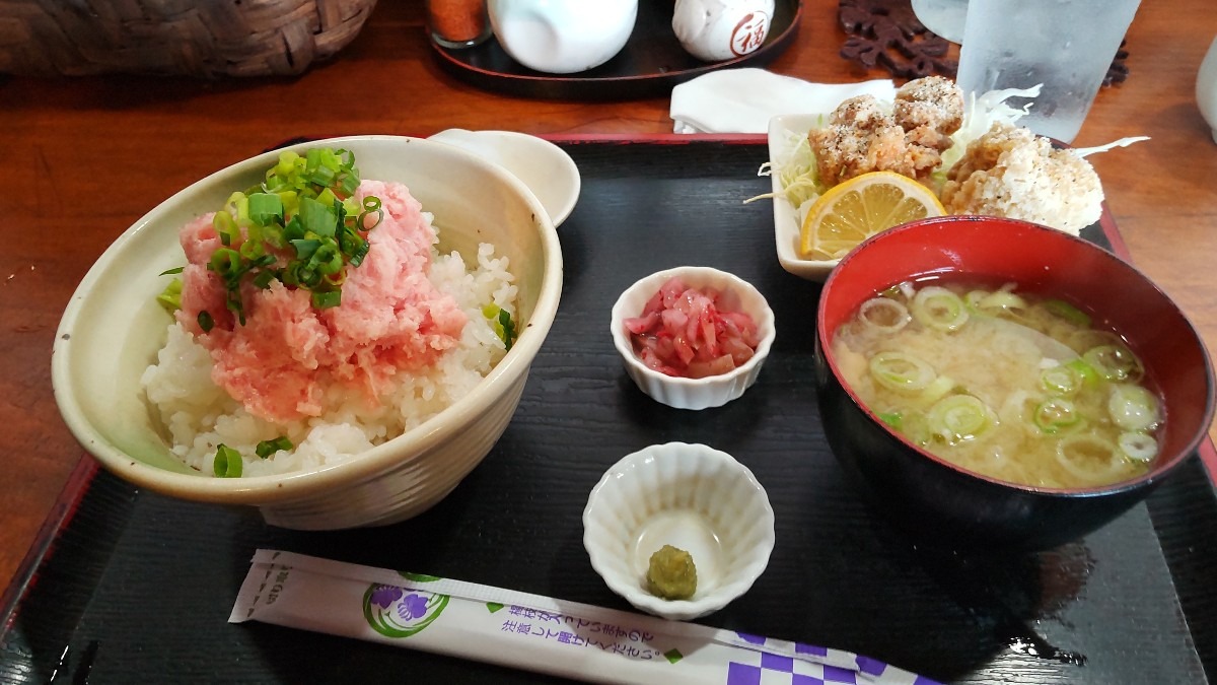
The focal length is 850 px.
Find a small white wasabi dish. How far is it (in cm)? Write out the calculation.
Position in the image: (681, 521)
Endpoints: (583, 516), (773, 535)
Size in pixels = √((773 - 583)² + (535 - 516)²) = 191 px
Real size ≈ 6.0 cm
Distance from the camera = focal length · real size / size in pixels = 850 · 6.0 / 191 = 26.7 cm
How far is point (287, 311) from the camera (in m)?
0.25
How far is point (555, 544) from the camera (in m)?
0.27
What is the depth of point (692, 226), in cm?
37.6
